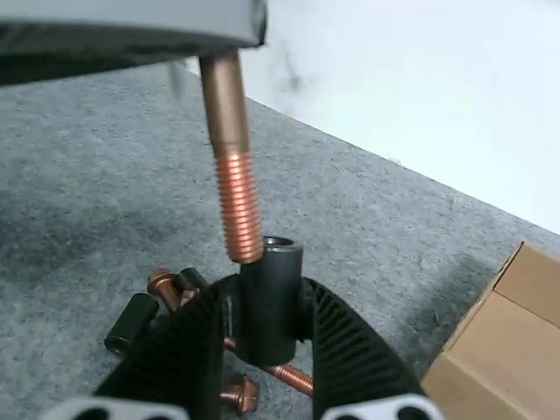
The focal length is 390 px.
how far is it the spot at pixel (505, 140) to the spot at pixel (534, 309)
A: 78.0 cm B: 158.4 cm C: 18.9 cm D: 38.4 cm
C
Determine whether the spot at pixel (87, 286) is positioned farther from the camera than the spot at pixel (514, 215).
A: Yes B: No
B
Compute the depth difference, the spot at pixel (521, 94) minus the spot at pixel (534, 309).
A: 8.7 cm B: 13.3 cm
A
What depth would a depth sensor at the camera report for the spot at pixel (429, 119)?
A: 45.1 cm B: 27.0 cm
A
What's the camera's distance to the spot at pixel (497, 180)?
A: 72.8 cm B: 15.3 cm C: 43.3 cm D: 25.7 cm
C
